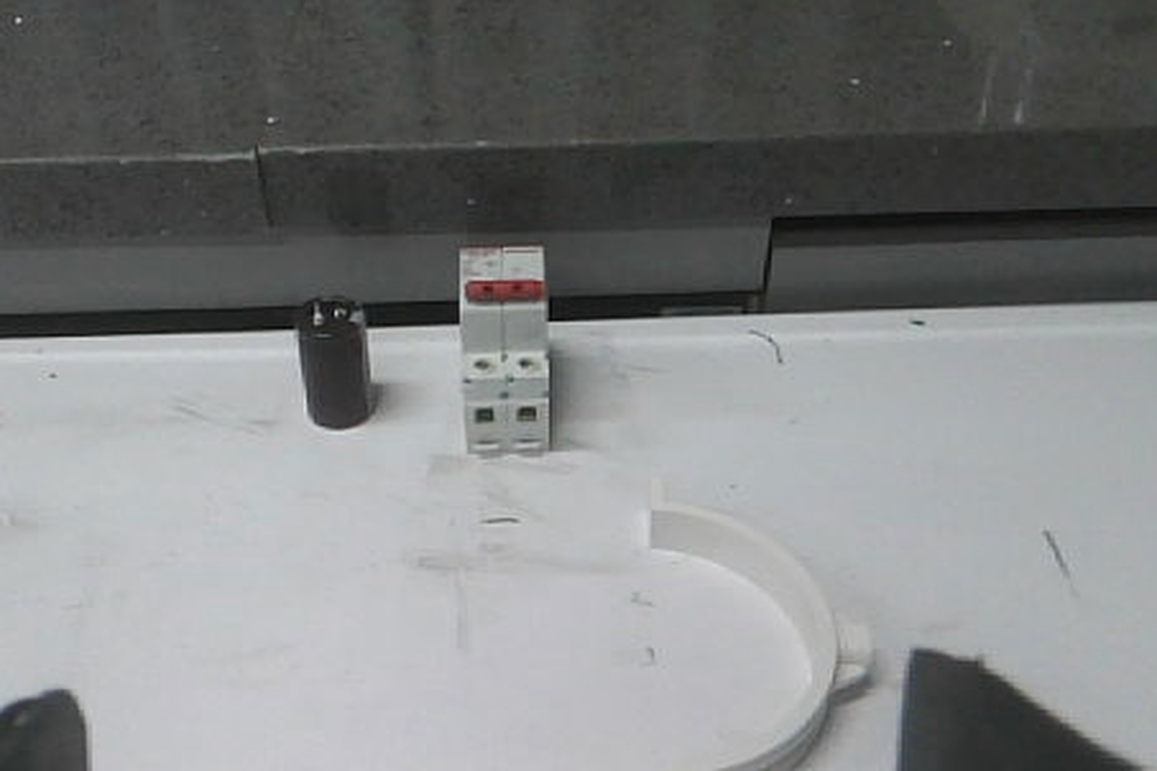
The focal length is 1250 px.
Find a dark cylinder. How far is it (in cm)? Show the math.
Position in the image: (330, 330)
Opposite edges: (326, 300), (344, 426)
Size in pixels = √((344 - 326)² + (426 - 300)²) = 127 px
Real size ≈ 5.6 cm
Distance = focal length · real size / size in pixels = 1250 · 5.6 / 127 = 55.1 cm
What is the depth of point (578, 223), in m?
0.55
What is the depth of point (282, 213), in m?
0.55
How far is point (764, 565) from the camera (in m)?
0.46
